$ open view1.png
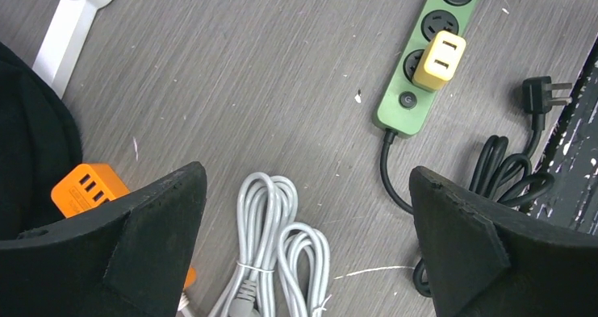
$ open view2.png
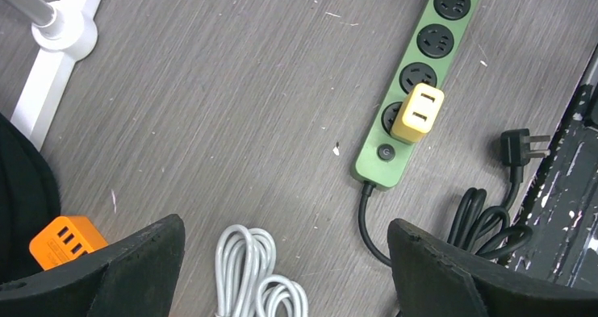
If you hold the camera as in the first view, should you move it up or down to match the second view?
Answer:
Up
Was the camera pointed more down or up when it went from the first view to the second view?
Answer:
Up
